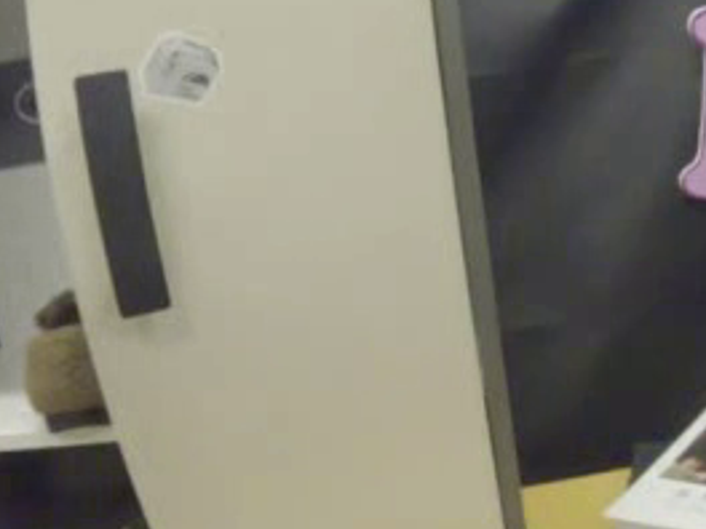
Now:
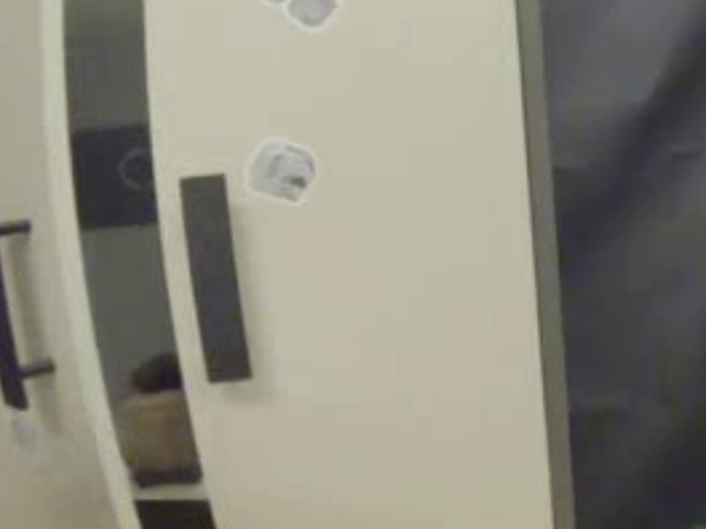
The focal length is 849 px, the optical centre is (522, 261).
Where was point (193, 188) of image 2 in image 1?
[91, 92]
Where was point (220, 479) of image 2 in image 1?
[129, 418]
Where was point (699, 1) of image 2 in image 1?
out of view
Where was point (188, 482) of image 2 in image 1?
[96, 423]
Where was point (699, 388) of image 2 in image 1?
[629, 299]
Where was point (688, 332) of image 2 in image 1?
[615, 242]
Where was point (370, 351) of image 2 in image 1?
[285, 265]
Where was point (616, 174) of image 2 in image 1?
[531, 83]
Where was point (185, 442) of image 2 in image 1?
[88, 379]
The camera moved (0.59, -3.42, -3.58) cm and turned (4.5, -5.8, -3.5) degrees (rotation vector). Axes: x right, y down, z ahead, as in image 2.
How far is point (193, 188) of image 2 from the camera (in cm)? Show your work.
In image 1: (91, 92)
Lens distortion: too large to triangulate
Estimated depth ≈ 52.9 cm
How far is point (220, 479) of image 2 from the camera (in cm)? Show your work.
In image 1: (129, 418)
Lens distortion: too large to triangulate
Estimated depth ≈ 57.1 cm
